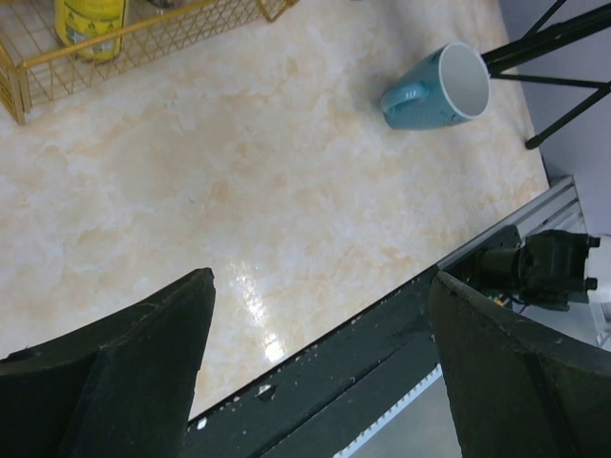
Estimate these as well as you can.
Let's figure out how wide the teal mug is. 72 millimetres
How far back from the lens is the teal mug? 420 millimetres
